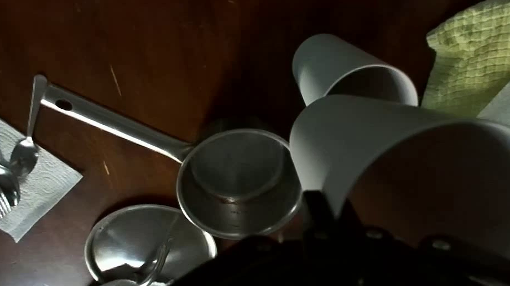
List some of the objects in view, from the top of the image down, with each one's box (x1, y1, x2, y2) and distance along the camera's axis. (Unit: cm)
- metal spoon: [9, 75, 48, 178], 50.3 cm
- metal saucepan: [41, 84, 302, 240], 56.0 cm
- metal bowl: [84, 204, 217, 283], 59.4 cm

